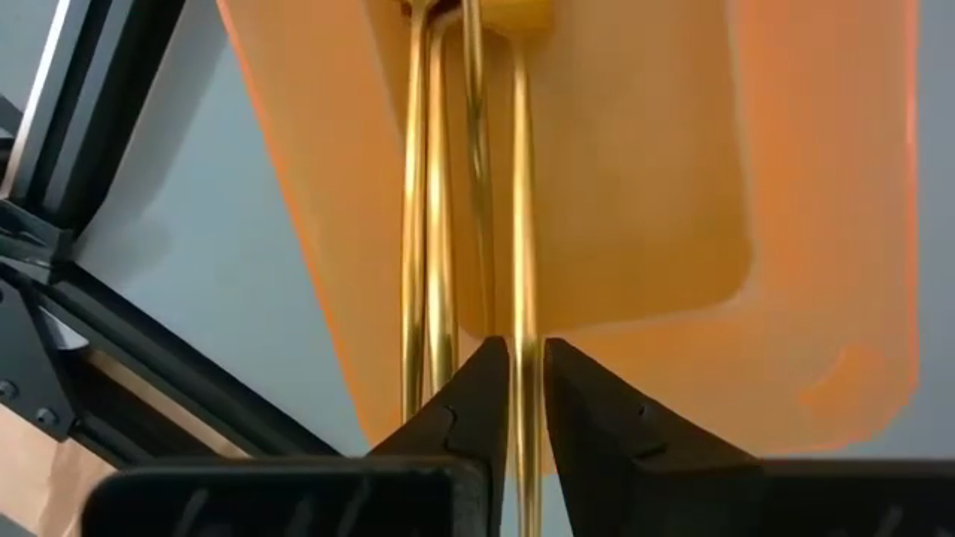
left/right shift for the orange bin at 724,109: 6.4 centimetres to the right
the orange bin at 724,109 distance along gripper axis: 5.9 centimetres
